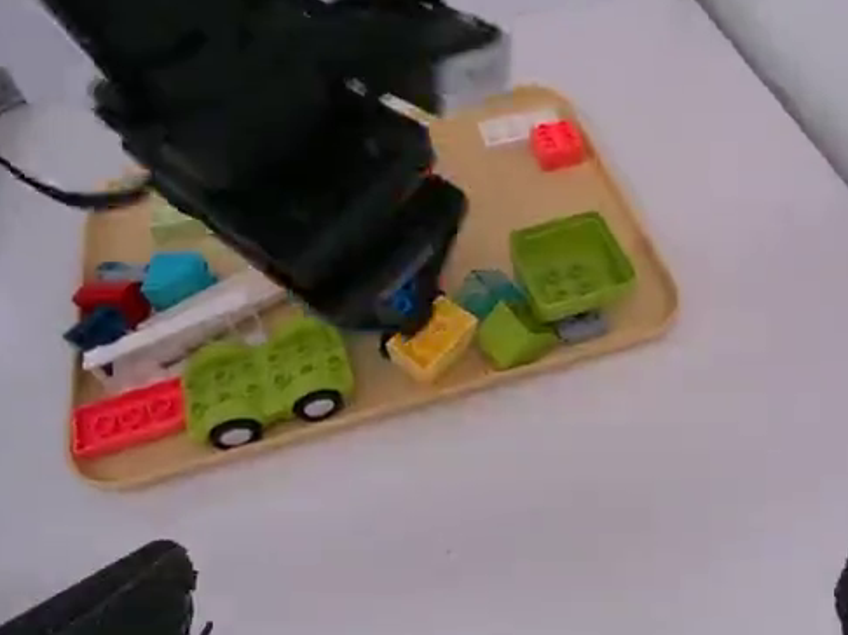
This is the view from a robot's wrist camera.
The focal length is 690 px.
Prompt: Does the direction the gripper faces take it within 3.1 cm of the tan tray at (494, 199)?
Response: No.

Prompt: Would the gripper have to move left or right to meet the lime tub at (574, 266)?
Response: That's right.

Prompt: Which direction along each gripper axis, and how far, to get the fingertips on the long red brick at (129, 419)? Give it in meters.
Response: It's 0.230 m left, 0.153 m down and 0.267 m forward.

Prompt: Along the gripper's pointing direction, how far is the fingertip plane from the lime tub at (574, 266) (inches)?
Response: 13.2 in in the pointing direction.

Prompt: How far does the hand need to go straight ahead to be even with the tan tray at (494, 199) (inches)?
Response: Roughly 16.9 in.

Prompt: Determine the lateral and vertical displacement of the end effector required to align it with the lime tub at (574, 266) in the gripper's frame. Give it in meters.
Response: The in-plane displacement from the gripper axis to the lime tub at (574, 266) amounts to 0.035 m right and 0.082 m down.

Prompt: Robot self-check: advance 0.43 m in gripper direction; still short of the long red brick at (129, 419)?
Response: No.

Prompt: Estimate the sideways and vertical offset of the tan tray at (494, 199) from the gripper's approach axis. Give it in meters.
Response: The alignment correction needed for the tan tray at (494, 199) in gripper coordinates is 0.018 m left and 0.066 m down.

